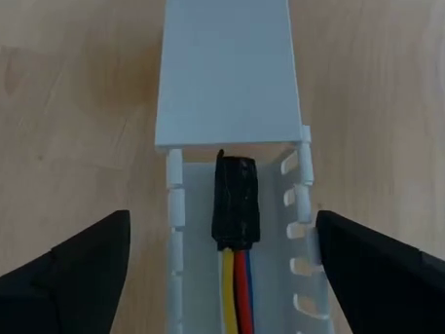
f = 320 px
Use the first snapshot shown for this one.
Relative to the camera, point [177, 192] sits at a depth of 9.9 centimetres.
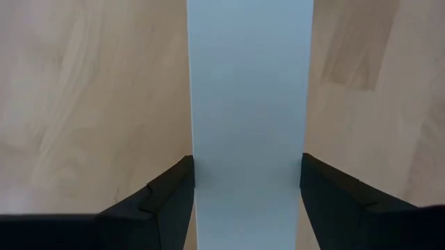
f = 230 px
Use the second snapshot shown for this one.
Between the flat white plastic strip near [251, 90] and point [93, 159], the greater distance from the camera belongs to point [93, 159].
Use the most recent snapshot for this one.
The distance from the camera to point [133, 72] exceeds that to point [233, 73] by 9.9 centimetres.
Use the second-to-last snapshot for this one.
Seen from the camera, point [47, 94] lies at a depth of 15.7 centimetres.
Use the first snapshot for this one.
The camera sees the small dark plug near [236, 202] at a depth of 11.2 centimetres.
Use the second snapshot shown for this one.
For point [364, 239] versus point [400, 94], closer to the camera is point [364, 239].
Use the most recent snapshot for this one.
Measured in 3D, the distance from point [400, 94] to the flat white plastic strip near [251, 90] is 15.8 centimetres.
